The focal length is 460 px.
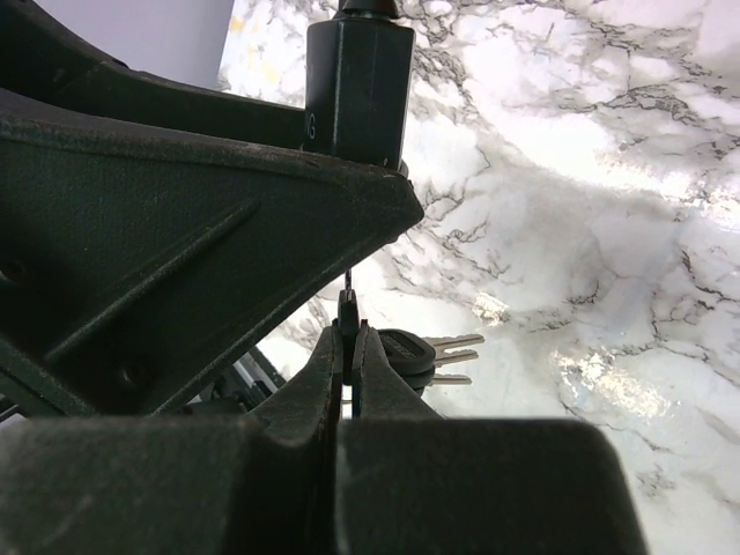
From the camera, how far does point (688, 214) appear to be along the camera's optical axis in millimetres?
209

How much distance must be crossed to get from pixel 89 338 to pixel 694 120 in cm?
25.1

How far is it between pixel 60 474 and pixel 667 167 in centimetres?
25.4

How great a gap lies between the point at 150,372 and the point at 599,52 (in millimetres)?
259

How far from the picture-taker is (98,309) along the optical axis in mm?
89

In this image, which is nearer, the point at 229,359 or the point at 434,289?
the point at 229,359

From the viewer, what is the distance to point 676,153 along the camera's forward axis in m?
0.21

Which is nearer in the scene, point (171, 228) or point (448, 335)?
point (171, 228)

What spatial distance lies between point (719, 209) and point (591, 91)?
0.09 meters

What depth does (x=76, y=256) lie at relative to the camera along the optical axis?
0.09m

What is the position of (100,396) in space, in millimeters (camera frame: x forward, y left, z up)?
(89, 54, -23)

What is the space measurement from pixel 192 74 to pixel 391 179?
55.7cm

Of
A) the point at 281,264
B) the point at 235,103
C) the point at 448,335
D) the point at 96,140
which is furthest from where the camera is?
the point at 448,335

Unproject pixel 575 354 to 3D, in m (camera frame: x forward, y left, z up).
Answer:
(0.245, -0.110, -0.040)

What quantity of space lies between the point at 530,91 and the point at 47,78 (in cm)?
23.5

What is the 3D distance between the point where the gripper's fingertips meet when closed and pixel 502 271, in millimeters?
155

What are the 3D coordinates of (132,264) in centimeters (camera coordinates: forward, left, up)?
(8.9, 4.8, 0.3)

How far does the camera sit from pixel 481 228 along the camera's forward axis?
0.29 metres

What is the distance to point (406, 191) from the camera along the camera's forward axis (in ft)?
0.32

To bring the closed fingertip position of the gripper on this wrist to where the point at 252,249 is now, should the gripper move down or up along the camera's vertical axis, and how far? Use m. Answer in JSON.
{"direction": "up", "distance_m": 0.026}

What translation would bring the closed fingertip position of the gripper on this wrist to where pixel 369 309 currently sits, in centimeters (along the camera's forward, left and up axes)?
(20.7, -0.3, -0.3)

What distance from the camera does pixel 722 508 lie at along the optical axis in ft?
0.65

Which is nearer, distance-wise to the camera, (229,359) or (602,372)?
(229,359)

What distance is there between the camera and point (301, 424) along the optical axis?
75mm

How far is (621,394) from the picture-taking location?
0.750 ft

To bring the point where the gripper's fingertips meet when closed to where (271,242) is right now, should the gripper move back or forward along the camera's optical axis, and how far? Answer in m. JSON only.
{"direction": "back", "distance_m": 0.053}

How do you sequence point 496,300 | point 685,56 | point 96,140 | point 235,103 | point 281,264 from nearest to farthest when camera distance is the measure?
point 96,140 < point 281,264 < point 235,103 < point 685,56 < point 496,300
